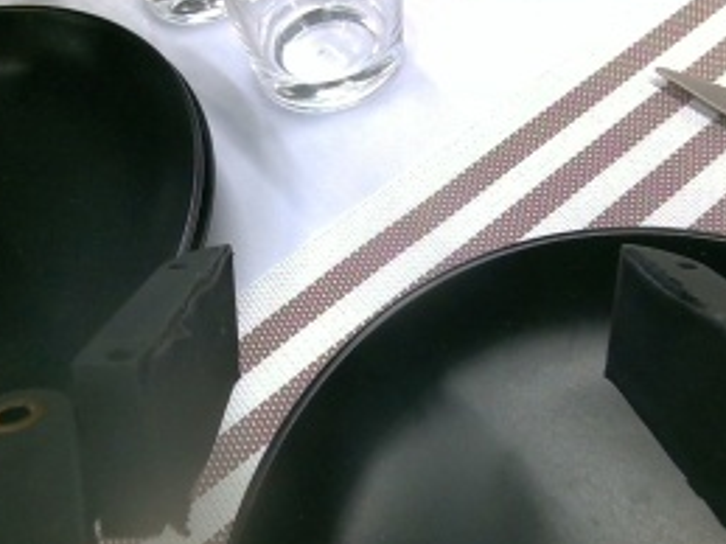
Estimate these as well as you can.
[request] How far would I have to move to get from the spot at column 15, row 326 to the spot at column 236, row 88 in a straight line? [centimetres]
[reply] They're about 12.7 cm apart.
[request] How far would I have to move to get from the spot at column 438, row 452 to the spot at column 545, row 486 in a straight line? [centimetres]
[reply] They're about 2.9 cm apart.
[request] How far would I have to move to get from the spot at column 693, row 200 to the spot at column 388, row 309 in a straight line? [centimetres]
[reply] They're about 11.5 cm apart.
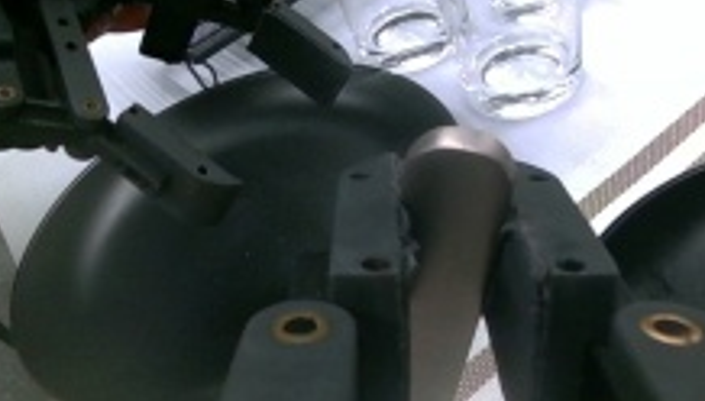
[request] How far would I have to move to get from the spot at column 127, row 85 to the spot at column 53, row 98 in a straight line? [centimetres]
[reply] They're about 30.7 cm apart.
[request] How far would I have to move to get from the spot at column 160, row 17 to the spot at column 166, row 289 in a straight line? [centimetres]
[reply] They're about 12.2 cm apart.
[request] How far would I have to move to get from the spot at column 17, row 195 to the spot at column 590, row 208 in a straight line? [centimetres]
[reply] They're about 34.3 cm apart.
